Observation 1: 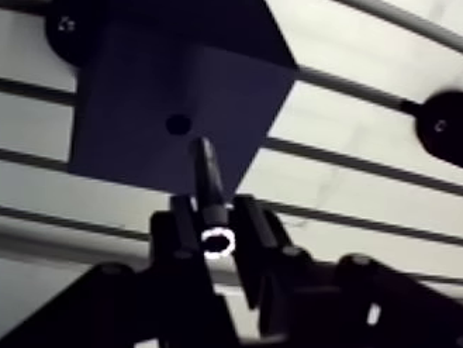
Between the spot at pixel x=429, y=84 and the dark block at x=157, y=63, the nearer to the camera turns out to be the dark block at x=157, y=63.
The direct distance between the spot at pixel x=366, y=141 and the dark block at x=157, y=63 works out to 0.179 m.
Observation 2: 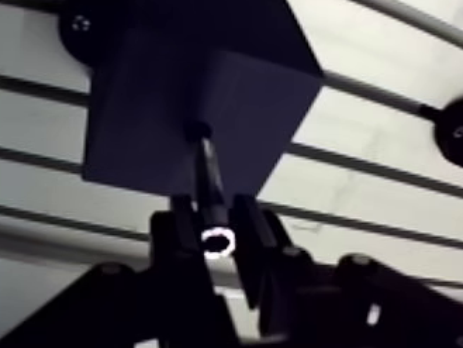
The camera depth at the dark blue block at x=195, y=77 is 0.185 m.
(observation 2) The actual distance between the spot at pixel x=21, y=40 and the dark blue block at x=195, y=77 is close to 0.107 m.
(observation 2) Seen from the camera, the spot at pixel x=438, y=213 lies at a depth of 0.375 m.
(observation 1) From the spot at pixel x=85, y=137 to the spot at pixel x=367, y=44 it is 0.161 m.
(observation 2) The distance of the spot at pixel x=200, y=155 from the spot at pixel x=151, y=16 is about 0.052 m.
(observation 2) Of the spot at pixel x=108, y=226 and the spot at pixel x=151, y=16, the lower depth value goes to the spot at pixel x=151, y=16.
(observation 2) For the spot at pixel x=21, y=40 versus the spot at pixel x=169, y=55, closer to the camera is the spot at pixel x=169, y=55.
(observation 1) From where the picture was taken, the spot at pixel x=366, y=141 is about 0.329 m away.
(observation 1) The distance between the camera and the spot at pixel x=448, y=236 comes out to 0.418 m.
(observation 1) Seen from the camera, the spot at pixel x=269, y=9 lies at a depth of 0.236 m.
